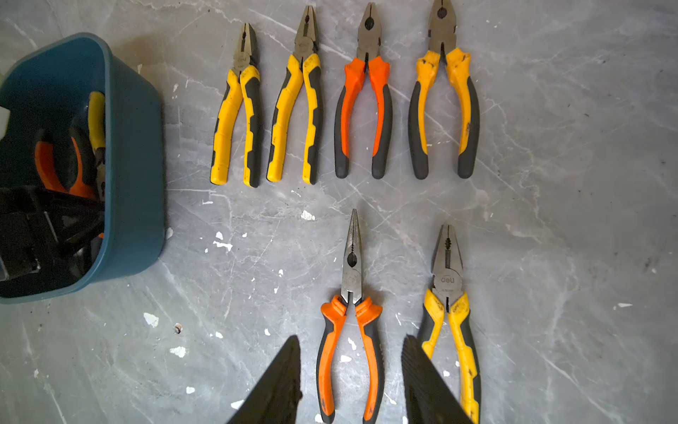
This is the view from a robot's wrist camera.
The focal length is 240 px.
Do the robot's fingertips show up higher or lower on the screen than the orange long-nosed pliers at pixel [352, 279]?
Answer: lower
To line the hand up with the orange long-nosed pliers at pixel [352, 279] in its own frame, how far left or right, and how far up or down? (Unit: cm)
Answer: 0.5 cm to the right / 5.1 cm down
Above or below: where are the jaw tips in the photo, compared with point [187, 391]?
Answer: above
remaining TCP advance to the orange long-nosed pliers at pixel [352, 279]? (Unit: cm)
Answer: approximately 9.7 cm
